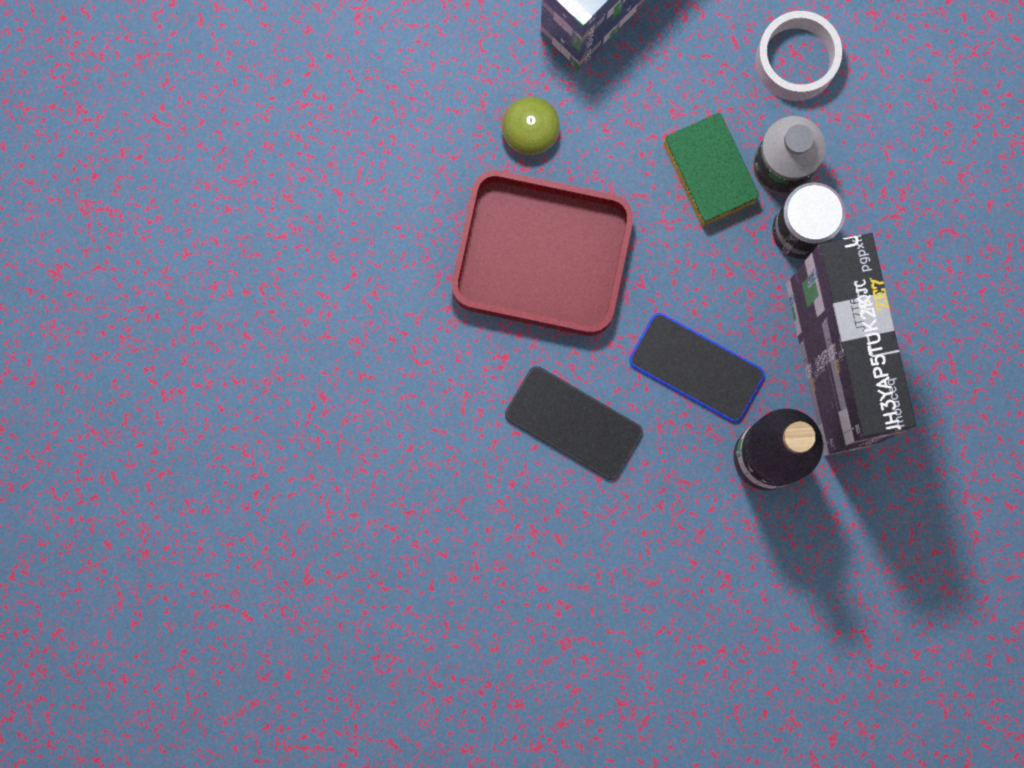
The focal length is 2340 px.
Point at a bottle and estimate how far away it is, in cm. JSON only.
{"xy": [778, 449], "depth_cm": 236.4}
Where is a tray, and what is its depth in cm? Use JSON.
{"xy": [542, 252], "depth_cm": 261.9}
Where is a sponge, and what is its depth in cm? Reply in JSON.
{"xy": [711, 169], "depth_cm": 259.3}
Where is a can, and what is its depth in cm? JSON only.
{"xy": [808, 219], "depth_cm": 250.2}
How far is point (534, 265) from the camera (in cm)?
261.8
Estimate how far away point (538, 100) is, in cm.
258.9
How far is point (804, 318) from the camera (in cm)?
253.2
